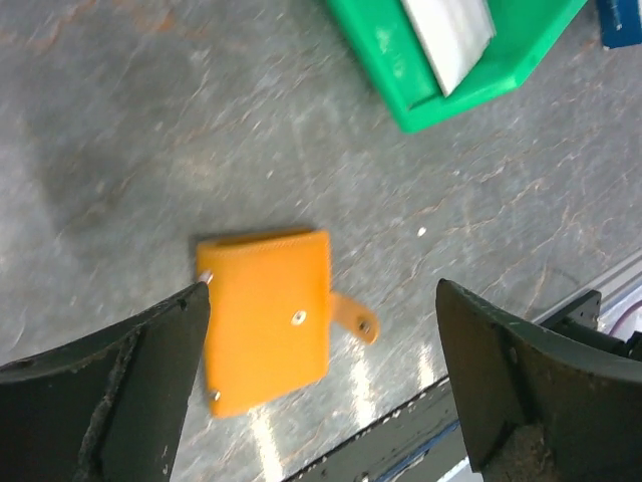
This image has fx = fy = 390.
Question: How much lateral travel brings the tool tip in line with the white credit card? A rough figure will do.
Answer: 70 mm to the right.

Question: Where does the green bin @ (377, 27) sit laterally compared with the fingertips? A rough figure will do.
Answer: I'd say 28 mm to the right.

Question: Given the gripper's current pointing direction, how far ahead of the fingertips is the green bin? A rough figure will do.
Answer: Around 131 mm to go.

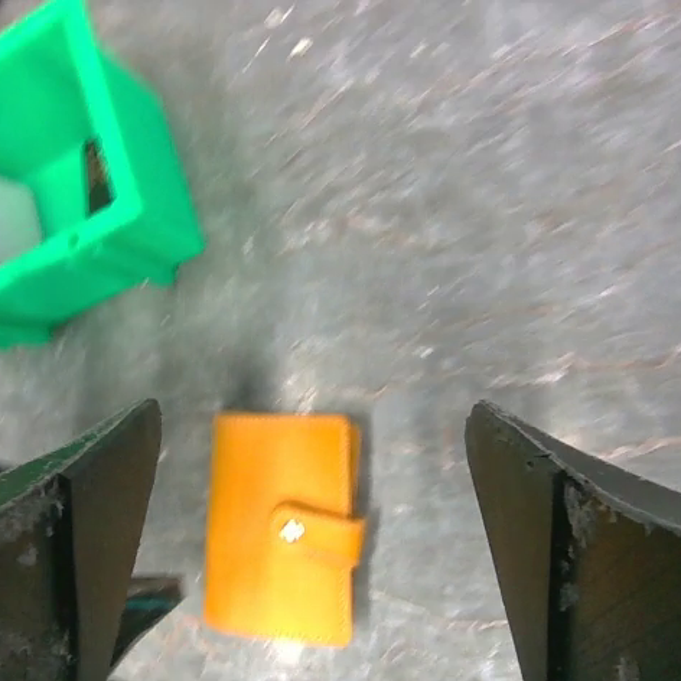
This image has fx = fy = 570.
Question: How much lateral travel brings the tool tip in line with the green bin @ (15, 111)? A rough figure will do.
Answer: 159 mm to the left.

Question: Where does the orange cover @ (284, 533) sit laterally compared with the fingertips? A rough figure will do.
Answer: I'd say 13 mm to the left.

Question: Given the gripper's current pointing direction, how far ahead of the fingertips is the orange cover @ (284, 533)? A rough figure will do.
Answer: Around 17 mm to go.

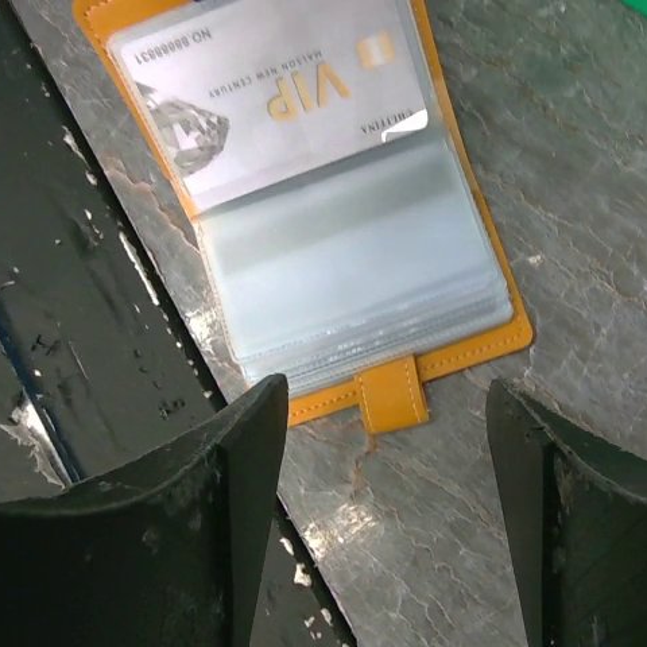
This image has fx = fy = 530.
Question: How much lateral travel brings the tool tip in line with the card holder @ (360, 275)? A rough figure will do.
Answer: 8 mm to the left.

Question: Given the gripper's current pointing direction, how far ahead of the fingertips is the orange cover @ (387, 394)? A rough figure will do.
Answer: Around 17 mm to go.

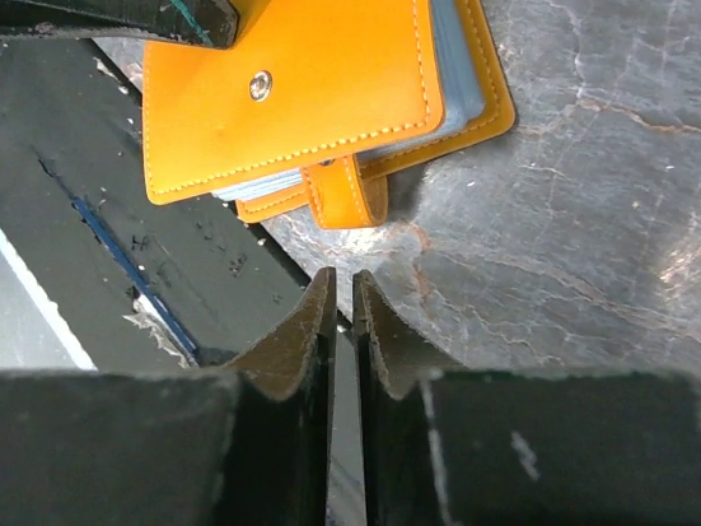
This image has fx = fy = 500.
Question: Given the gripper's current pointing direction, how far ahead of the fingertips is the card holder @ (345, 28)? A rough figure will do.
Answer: Around 37 mm to go.

